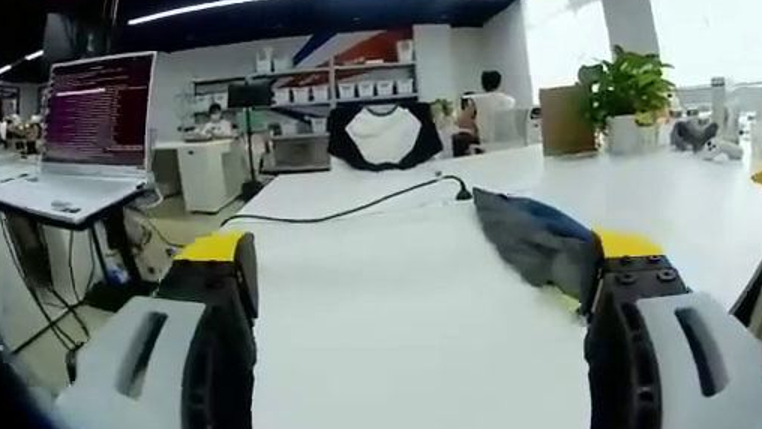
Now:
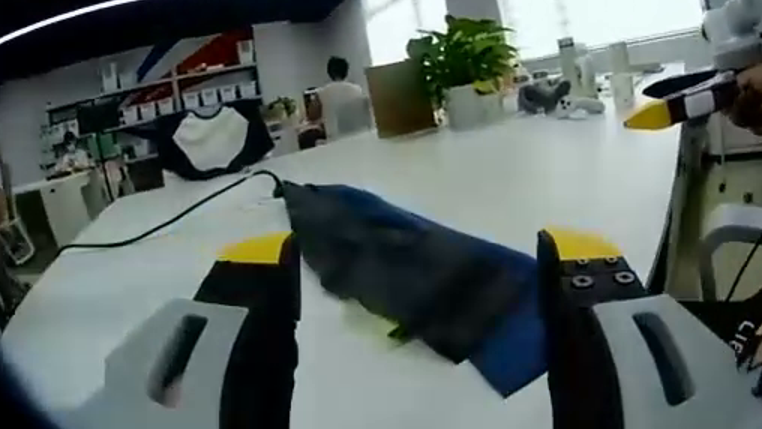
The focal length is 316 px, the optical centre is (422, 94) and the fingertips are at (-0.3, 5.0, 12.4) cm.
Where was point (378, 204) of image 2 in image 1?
[562, 218]
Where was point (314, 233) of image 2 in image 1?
[506, 235]
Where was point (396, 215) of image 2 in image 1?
[578, 228]
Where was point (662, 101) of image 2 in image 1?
out of view
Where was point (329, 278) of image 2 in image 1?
[529, 271]
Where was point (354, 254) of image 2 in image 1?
[550, 256]
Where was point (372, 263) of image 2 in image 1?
[566, 264]
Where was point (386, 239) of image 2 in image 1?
[571, 246]
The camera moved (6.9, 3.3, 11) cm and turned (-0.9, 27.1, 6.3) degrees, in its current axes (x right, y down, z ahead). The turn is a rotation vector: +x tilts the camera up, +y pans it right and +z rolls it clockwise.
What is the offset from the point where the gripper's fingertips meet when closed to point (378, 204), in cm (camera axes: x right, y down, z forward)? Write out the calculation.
Match in image 1: (562, 218)
Lens distortion: too large to triangulate
Depth ≈ 35.5 cm
Right of the camera ≈ -5.2 cm
Down from the camera ≈ 13.0 cm
Offset = (right, down, depth) − fingertips = (-5.2, 13.0, 35.5) − (-0.3, 5.0, 12.4) = (-4.9, 8.0, 23.1) cm
Would the fingertips close on that exact spot? no
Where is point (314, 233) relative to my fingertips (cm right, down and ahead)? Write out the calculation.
Match in image 1: (506, 235)
Lens distortion: too large to triangulate
Depth ≈ 32.5 cm
Right of the camera ≈ -12.5 cm
Down from the camera ≈ 16.0 cm
Offset = (right, down, depth) − fingertips = (-12.5, 16.0, 32.5) − (-0.3, 5.0, 12.4) = (-12.2, 11.0, 20.1) cm
Would the fingertips close on that exact spot? no
